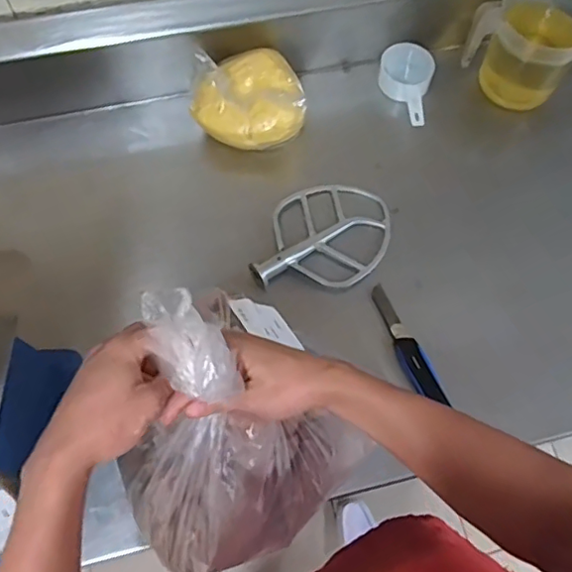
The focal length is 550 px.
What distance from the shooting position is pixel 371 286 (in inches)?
29.86

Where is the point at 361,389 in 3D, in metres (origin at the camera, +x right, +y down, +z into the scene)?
(0.062, 0.083, 0.454)

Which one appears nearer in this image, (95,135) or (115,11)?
(115,11)

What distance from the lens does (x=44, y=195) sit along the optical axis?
0.811m

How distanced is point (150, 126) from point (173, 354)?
1.782ft

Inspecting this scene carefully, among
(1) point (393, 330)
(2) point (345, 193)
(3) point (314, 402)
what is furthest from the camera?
(2) point (345, 193)

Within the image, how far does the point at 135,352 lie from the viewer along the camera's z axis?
0.435m

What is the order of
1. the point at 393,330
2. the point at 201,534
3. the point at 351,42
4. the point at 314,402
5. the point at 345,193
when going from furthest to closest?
the point at 351,42, the point at 345,193, the point at 393,330, the point at 201,534, the point at 314,402

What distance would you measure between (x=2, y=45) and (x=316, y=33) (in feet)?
1.584

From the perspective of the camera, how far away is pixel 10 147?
825 millimetres

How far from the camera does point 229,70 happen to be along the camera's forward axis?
30.31 inches

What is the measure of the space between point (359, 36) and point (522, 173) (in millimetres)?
380

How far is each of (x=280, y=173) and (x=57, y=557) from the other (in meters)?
0.646

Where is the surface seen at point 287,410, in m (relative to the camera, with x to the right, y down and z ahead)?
(0.002, 0.100, 0.455)

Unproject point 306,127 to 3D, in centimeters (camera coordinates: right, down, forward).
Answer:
(3.5, -26.2, 89.4)

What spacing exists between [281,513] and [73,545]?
0.733 ft

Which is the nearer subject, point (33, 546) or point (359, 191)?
point (33, 546)

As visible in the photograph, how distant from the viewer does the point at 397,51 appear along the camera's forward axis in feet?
2.829

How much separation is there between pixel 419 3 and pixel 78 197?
0.611 m

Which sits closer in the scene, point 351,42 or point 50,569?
point 50,569

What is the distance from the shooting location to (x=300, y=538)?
1403 millimetres

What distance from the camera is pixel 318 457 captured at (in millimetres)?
548

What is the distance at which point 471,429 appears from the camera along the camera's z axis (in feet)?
1.467
